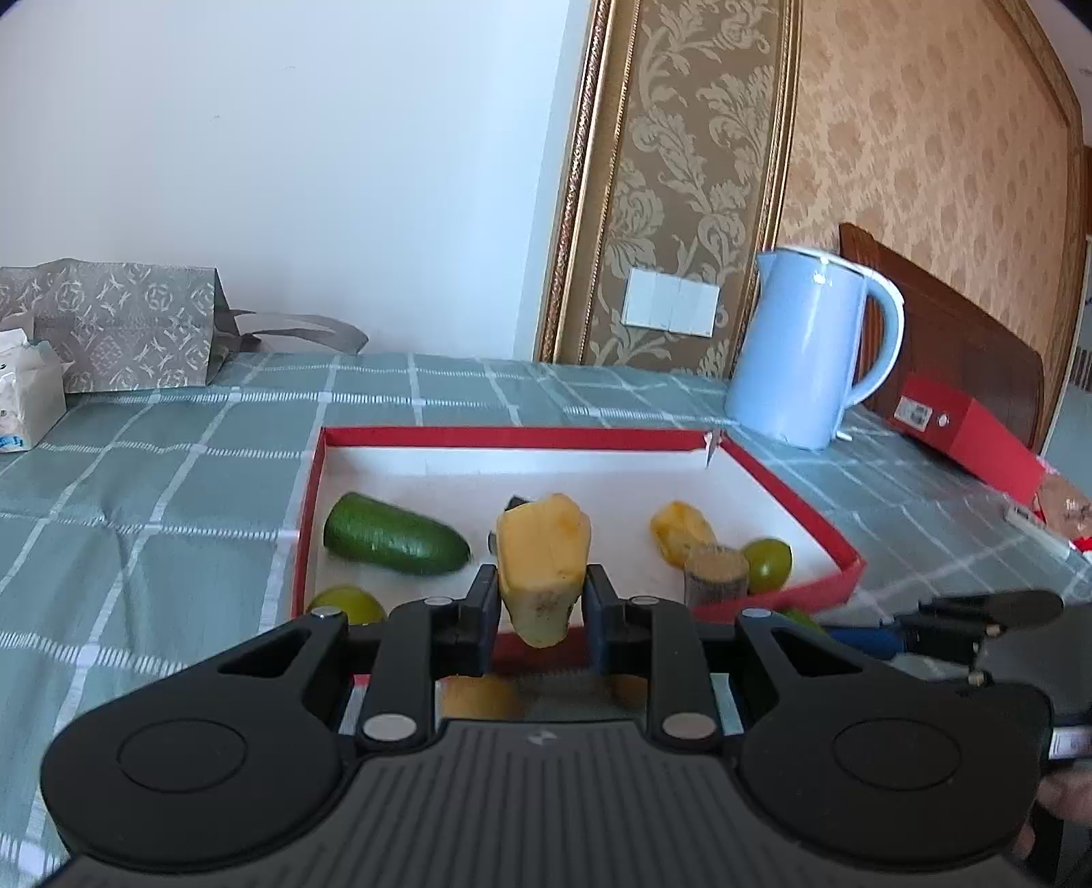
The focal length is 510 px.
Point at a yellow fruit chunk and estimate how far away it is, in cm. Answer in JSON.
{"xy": [542, 559], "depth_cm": 13.8}
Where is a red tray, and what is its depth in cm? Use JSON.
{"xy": [518, 435], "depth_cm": 36.5}
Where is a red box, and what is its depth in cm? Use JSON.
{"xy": [968, 429], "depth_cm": 55.3}
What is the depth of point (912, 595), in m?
0.296
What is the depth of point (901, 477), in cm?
52.5
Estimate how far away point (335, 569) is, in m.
0.241
